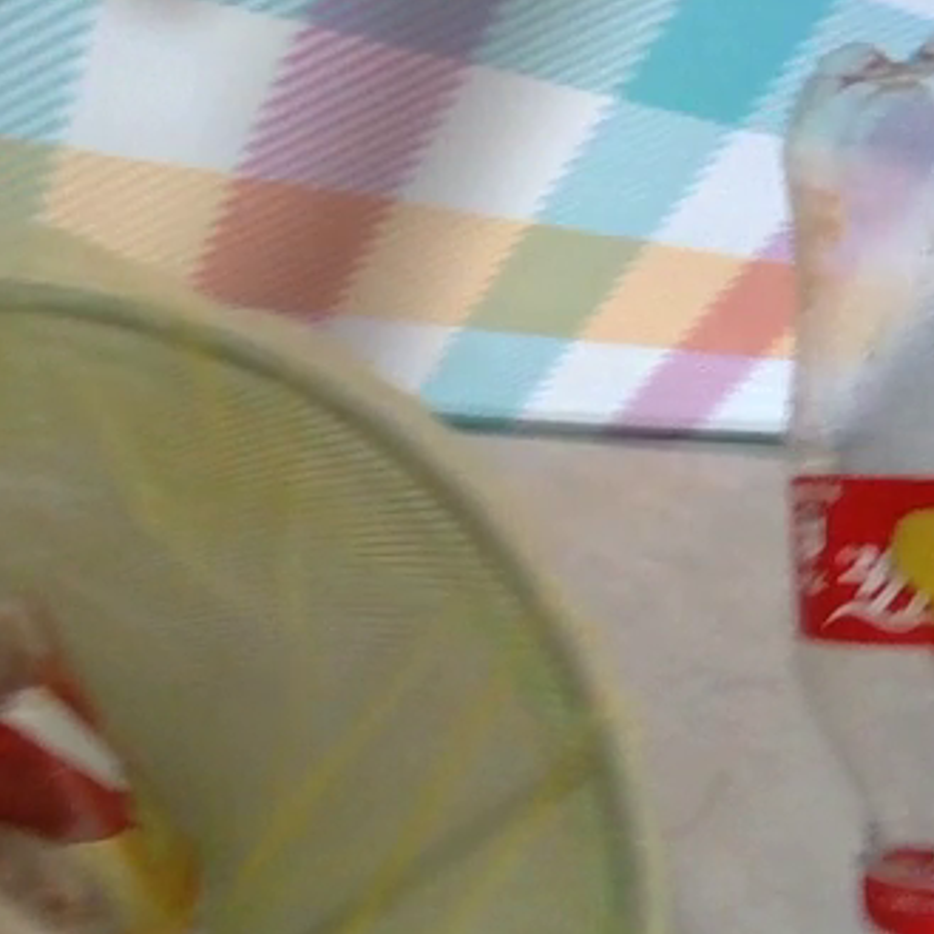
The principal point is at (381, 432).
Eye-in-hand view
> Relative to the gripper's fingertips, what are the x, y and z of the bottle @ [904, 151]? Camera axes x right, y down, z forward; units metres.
[0.137, -0.109, 0.200]
